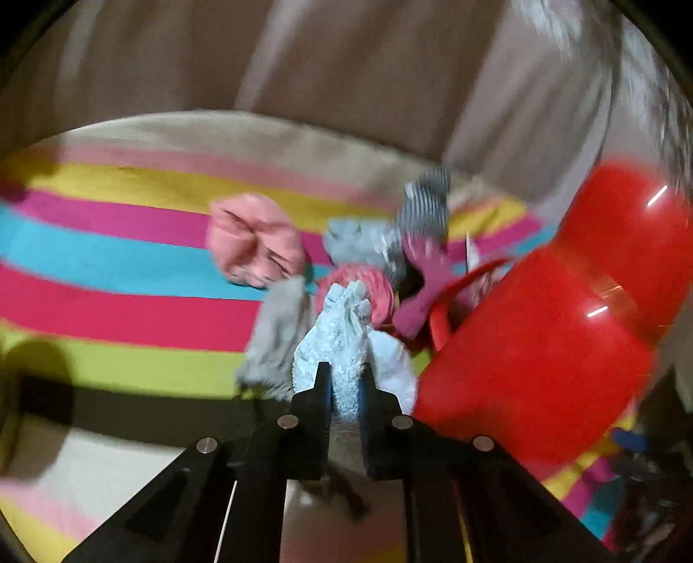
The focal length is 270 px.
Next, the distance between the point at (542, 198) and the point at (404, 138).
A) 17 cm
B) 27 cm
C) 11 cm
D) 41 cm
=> B
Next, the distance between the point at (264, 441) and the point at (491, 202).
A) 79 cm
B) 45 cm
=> B
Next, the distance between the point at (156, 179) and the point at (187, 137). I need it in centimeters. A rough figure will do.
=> 6 cm
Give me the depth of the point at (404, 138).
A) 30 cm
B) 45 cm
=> A
